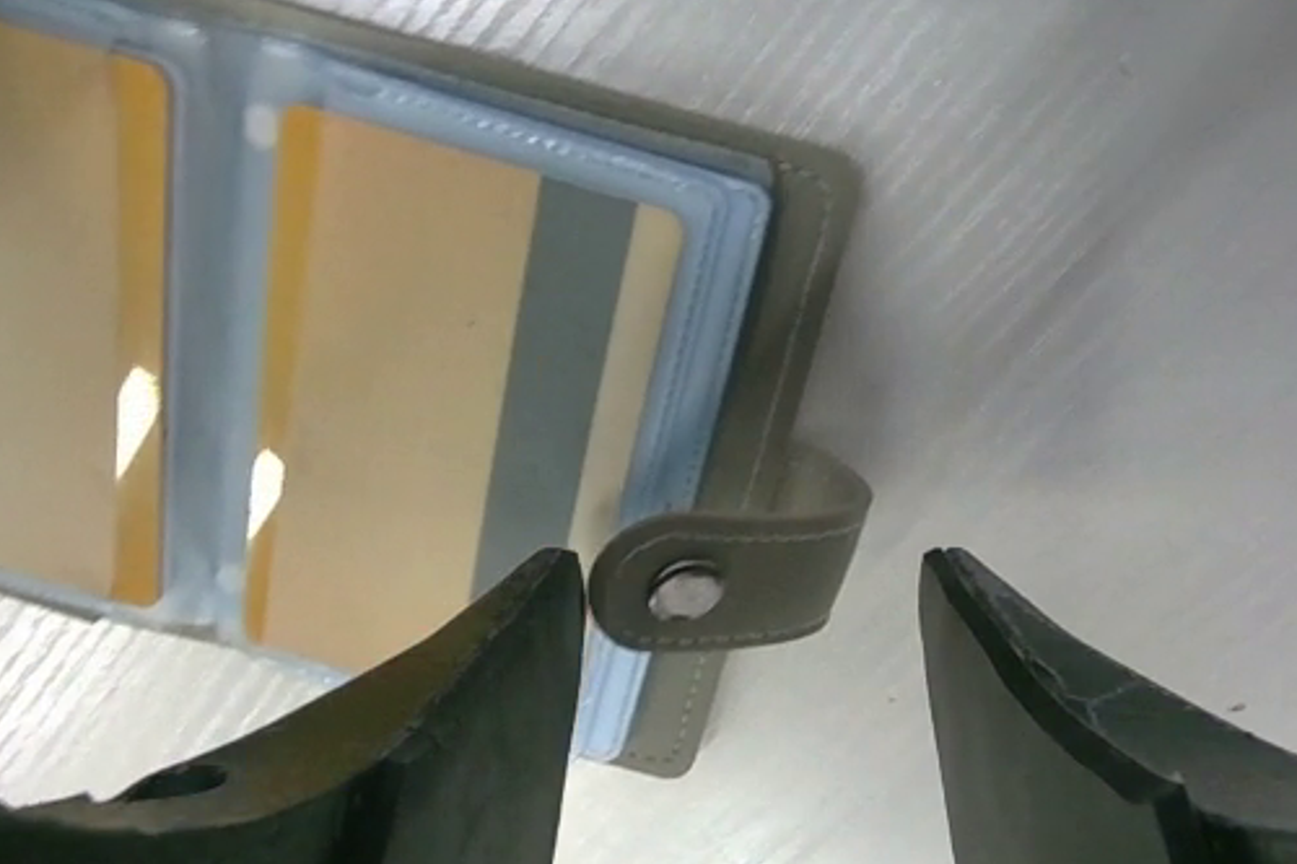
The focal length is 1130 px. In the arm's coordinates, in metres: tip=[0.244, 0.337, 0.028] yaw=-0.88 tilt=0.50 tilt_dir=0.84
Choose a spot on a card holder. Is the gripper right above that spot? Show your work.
Card holder: pixel (258, 315)
Where the gripper would land: (750, 554)
Error right in the image ~ -0.070 m
Error up in the image ~ 0.030 m
Image right, in the arm's axes = (cos(yaw), sin(yaw)) = (cos(-0.88), sin(-0.88)) = (0.637, -0.771)
Image up, in the arm's axes = (-sin(yaw), cos(yaw)) = (0.771, 0.637)
Move = error right * image right + error up * image up = -0.070 * (0.637, -0.771) + 0.030 * (0.771, 0.637) = (-0.021, 0.073) m
Goal = tip + move = (0.244, 0.337) + (-0.021, 0.073) = (0.223, 0.410) m
Distance to move = sqrt((-0.021)**2 + 0.073**2) = 0.076 m
Lined up (within 0.02 m)? 0.076 >= 0.02, so no
